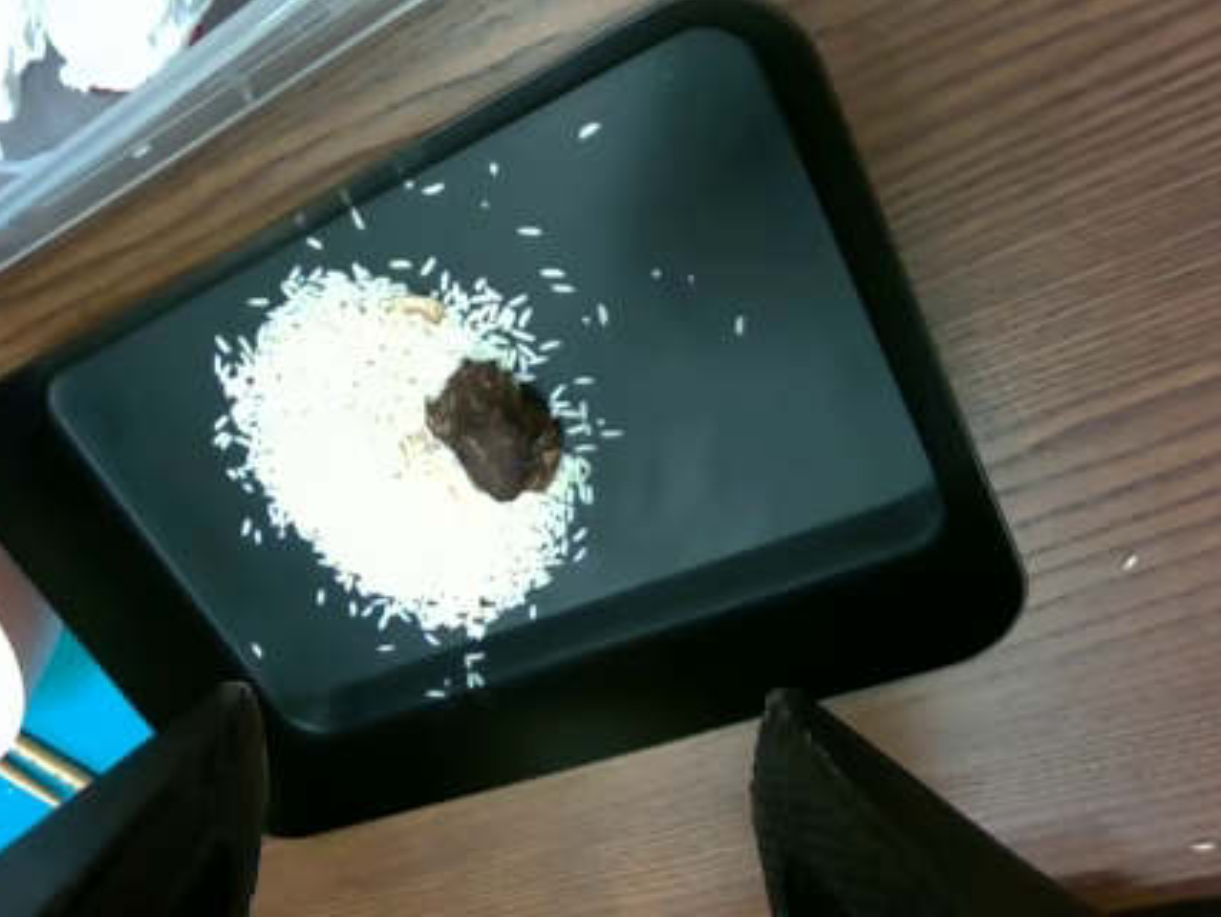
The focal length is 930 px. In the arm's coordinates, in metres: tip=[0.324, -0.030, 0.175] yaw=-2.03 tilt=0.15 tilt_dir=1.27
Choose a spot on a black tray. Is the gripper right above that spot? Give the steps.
Black tray: at (803, 560)
Where the gripper would land: (607, 241)
Gap right in the picture ≈ 0.065 m
Gap up in the picture ≈ -0.098 m
Picture right, in the arm's axes = (cos(yaw), sin(yaw)) = (cos(-2.03), sin(-2.03)) = (-0.443, -0.896)
Picture up, in the arm's axes = (-sin(yaw), cos(yaw)) = (0.896, -0.443)
Move = gap right × picture right + gap up × picture up = 0.065 × (-0.443, -0.896) + (-0.098) × (0.896, -0.443) = (-0.117, -0.015) m
Target = tip + move = (0.324, -0.030) + (-0.117, -0.015) = (0.207, -0.045) m
Distance to move = √((-0.117)² + (-0.015)²) = 0.118 m
Lined up (within 0.02 m)? 0.118 ≥ 0.02, so no
